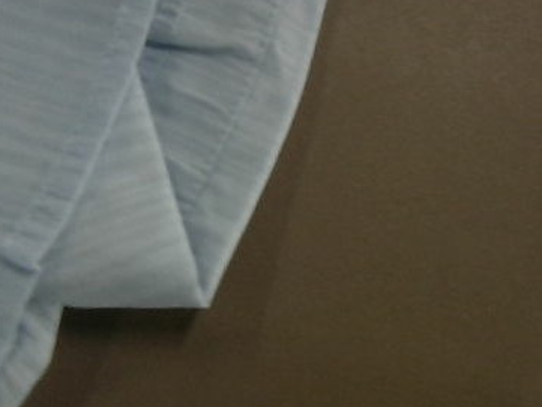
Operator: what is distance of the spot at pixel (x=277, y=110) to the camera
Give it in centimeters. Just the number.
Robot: 18.3
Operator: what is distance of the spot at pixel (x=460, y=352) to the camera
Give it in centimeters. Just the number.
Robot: 18.0
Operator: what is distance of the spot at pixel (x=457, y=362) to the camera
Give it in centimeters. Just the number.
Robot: 17.9
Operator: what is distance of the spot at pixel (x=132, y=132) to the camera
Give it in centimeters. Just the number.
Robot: 17.6
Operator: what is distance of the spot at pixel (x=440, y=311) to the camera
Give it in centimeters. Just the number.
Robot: 18.1
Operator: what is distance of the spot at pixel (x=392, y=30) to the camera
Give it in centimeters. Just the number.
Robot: 19.5
